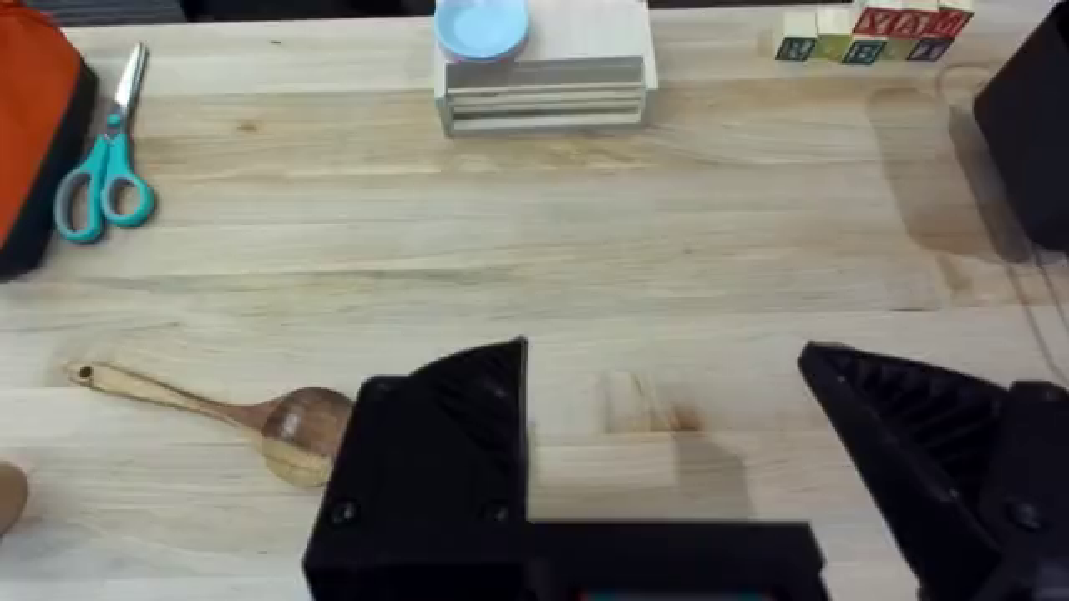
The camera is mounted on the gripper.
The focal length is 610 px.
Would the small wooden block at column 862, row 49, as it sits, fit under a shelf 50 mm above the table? Yes.
